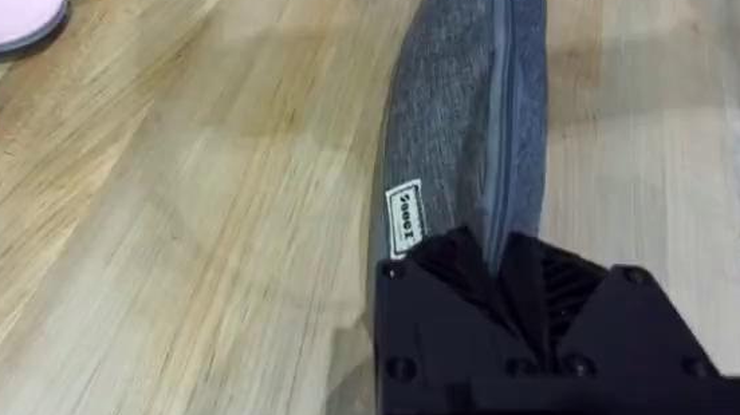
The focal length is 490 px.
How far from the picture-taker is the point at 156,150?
28.0cm

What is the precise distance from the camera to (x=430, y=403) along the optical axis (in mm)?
97

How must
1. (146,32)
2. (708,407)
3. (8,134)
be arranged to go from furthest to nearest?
(146,32) → (8,134) → (708,407)

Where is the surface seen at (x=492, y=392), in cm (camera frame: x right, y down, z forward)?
(2.4, 3.6, 9.5)

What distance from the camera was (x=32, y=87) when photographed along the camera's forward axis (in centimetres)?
28.9

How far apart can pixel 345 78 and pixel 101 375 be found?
21.7cm

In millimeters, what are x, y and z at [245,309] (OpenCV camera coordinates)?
(-62, 51, 244)

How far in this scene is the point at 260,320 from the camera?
0.797 ft

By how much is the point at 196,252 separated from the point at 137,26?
0.170m

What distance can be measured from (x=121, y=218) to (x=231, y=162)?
0.065 metres

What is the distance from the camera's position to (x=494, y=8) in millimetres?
232

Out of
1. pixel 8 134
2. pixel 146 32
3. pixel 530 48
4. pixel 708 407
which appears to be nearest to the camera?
pixel 708 407

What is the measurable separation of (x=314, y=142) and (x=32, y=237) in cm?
15.7

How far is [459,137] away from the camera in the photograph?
219 mm

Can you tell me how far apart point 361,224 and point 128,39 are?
0.197 meters

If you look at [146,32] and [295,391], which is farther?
[146,32]

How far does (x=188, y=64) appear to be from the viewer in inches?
12.22

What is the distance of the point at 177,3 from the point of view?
1.095 feet

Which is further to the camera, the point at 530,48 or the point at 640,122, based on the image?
the point at 640,122

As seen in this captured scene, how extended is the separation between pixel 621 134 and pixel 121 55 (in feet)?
1.079

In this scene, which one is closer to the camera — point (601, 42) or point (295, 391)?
point (295, 391)

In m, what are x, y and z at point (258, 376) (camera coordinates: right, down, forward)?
(-0.053, 0.080, 0.231)

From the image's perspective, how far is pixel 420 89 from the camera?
0.237 meters
